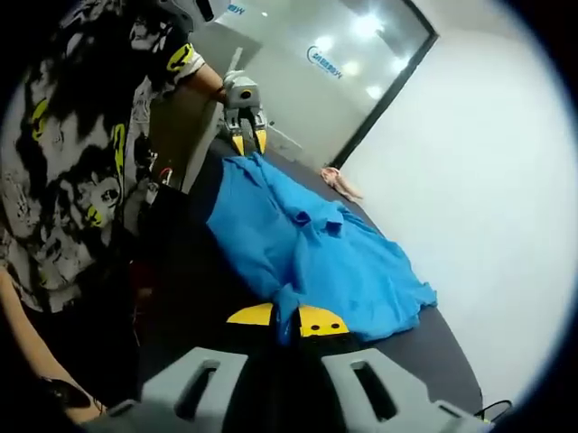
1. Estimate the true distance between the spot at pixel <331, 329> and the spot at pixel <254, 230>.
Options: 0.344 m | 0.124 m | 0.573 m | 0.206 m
0.124 m
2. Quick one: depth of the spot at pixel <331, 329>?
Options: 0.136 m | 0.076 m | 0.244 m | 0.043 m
0.076 m
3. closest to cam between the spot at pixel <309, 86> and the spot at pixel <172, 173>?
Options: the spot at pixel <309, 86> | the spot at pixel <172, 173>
the spot at pixel <309, 86>
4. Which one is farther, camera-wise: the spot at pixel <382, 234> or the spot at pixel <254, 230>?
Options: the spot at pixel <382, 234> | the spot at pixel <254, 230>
the spot at pixel <382, 234>
